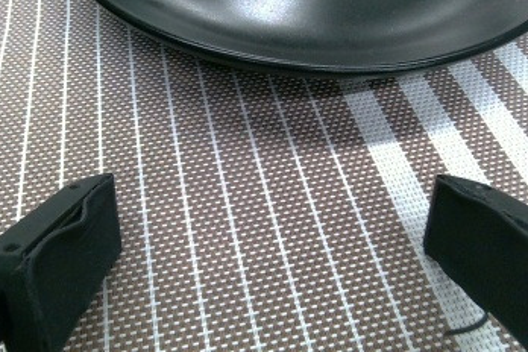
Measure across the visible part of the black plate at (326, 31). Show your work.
Physical size: about 11.9 cm
Edges: (141, 31), (527, 31)
Size in pixels = 527 - 141 = 386 px
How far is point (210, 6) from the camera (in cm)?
14.4
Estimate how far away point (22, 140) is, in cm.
11.4
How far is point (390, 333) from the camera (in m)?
0.09
